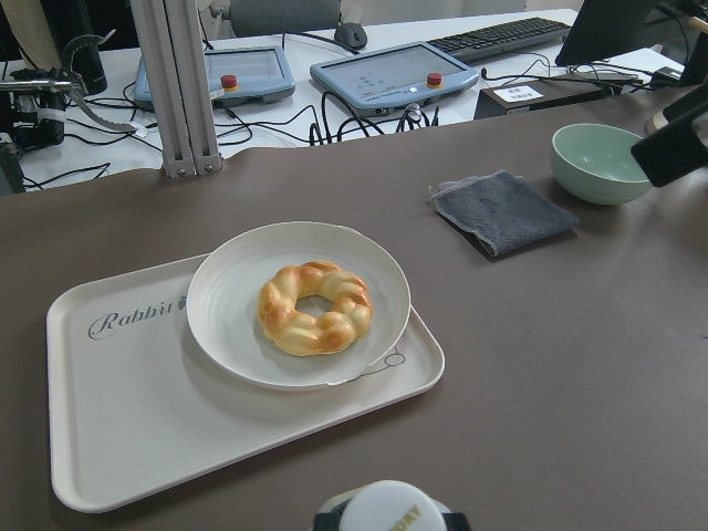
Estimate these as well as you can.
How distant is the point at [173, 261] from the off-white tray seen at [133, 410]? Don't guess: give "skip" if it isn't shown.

17.2 cm.

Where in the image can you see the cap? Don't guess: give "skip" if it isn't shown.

[387, 511]

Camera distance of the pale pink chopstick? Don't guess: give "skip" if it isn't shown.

skip

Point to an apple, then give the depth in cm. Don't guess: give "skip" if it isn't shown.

skip

